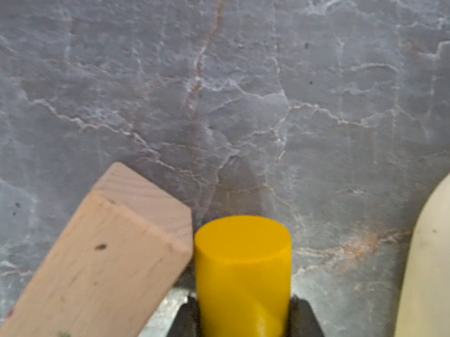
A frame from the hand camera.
State the up/down offset of the yellow cylinder at (243, 247) from the gripper's pointing line in the gripper's frame. [mm] Leave out the unit. Count up as positive.
29
Work out how far left or right the yellow cylinder at (243, 247) is from the claw. [mm] Leave out the unit. Use signs: + is right.
2
